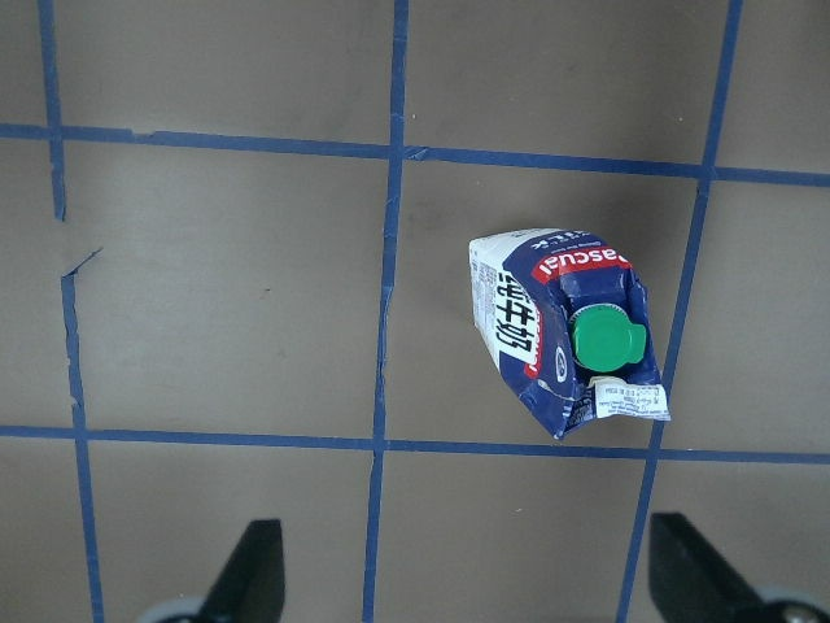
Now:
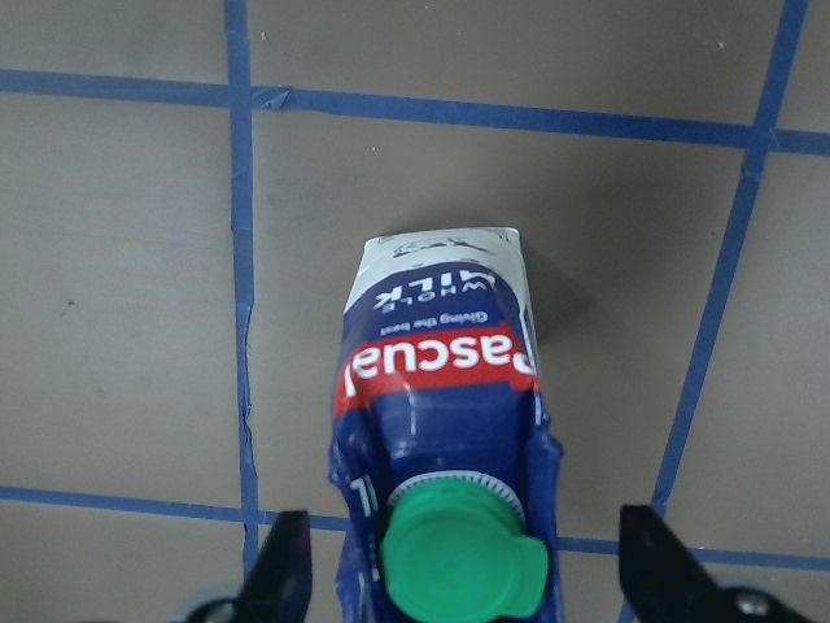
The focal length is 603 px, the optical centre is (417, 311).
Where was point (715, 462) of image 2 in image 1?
[694, 385]
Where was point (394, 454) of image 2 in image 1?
[572, 298]
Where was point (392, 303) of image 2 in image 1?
[545, 245]
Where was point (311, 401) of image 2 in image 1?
[427, 354]
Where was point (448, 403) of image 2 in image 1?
[593, 275]
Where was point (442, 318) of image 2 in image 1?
[579, 245]
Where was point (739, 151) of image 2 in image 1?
[695, 180]
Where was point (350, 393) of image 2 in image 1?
[549, 273]
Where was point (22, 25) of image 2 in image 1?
[261, 109]
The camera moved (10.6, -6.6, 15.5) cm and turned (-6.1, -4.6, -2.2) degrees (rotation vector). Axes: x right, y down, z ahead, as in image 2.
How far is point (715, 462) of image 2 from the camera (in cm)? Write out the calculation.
Same point in image 1: (694, 385)
Lens distortion: small
Without the rotation = (694, 385) rotated by (6.1, 4.6, 2.2) degrees = (750, 334)
Shift in y = 334 − 462 = -128 px
Pixels from centre = 334 − 311 = 23 px
Depth = (focal length × move down − pixels from centre × move ahead) ÷ shift = (603 × (-6.6) − 23 × 15.5) ÷ (-128) = (-3979.8 − 356.5) ÷ (-128) = -4336.3 ÷ (-128) = 33.9 cm
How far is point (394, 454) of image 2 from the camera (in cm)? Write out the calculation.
Same point in image 1: (572, 298)
Lens distortion: small
Without the rotation = (572, 298) rotated by (6.1, 4.6, 2.2) degrees = (628, 239)
Shift in x = 628 − 394 = 234 px
Pixels from centre = 628 − 417 = 211 px
Depth = (focal length × move right − pixels from centre × move ahead) ÷ shift = (603 × 10.6 − 211 × 15.5) ÷ 234 = (6391.8 − 3270.5) ÷ 234 = 3121.3 ÷ 234 = 13.3 cm
